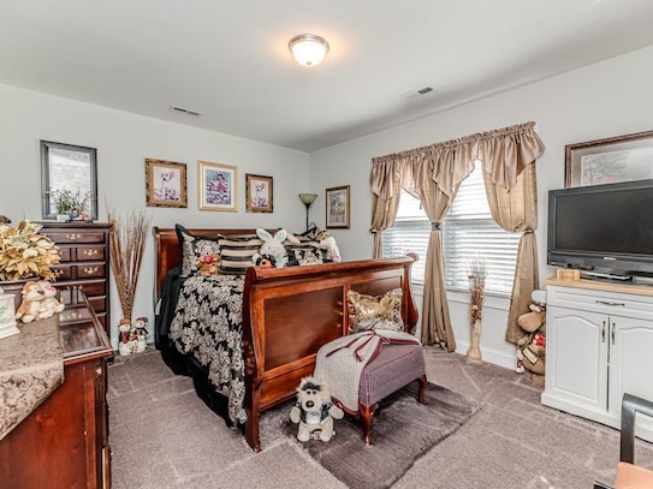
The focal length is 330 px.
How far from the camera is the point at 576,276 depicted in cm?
238

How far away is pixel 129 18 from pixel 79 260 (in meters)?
2.03

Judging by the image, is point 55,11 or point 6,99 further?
point 6,99

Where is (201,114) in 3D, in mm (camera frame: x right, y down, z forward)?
(-1345, -1403, 3616)

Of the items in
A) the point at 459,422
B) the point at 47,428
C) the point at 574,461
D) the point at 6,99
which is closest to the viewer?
the point at 47,428

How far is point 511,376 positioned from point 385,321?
4.46 ft

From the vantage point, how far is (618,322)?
2.11m

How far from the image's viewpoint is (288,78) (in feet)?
9.08

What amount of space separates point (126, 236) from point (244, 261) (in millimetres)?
1348

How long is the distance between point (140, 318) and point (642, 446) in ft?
13.8

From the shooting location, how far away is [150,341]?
3809 millimetres

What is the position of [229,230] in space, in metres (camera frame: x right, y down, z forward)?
(-1.23, -0.19, 4.25)

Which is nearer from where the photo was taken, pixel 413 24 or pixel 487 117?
pixel 413 24

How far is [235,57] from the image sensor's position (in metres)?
2.43

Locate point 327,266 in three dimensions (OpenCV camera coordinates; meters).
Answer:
(0.01, 0.14, 2.23)

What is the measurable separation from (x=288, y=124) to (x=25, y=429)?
3.54 meters

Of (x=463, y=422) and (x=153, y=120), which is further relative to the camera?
(x=153, y=120)

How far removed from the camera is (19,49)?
2.39m

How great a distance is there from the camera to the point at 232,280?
2967 millimetres

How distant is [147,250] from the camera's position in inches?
148

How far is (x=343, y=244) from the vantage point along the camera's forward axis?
184 inches

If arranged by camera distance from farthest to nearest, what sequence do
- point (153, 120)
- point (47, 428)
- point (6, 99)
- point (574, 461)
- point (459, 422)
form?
point (153, 120), point (6, 99), point (459, 422), point (574, 461), point (47, 428)

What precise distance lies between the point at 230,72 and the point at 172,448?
2.66 meters
